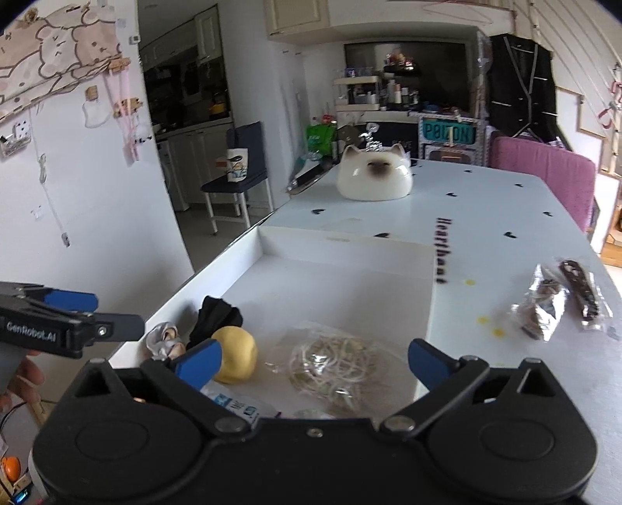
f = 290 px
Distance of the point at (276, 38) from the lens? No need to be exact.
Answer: about 154cm
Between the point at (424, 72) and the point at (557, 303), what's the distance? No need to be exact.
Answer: about 211cm
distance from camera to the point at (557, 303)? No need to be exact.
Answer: about 28cm
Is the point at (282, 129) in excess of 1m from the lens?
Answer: yes
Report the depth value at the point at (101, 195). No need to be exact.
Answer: about 93cm
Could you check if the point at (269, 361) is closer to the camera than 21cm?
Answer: no
